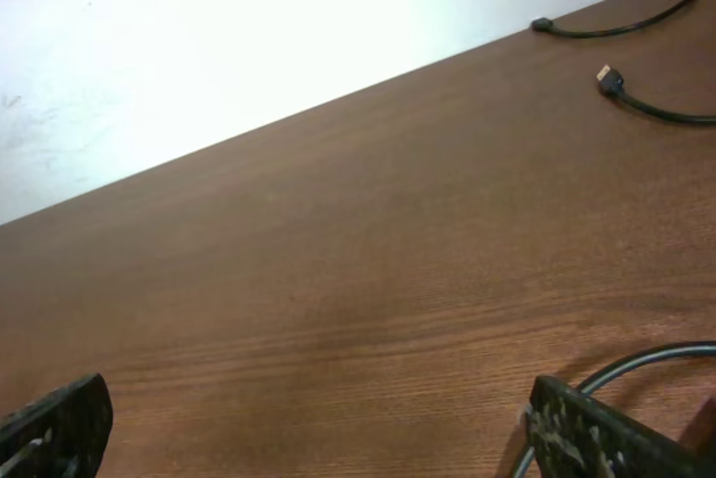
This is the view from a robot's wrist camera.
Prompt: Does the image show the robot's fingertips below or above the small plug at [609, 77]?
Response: Below

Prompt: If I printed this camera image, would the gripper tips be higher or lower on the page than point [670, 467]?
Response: Higher

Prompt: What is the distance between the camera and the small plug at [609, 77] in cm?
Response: Around 36.4 cm

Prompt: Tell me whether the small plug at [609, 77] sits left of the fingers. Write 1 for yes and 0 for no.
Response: 0

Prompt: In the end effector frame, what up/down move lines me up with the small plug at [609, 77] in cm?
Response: 4.4 cm up

